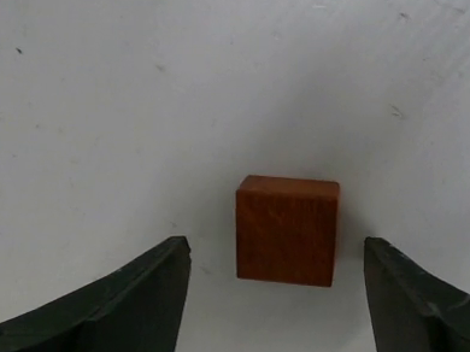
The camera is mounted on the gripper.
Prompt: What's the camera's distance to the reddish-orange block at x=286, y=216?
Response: 13.6 cm.

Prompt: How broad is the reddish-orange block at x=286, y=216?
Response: 2.9 cm.

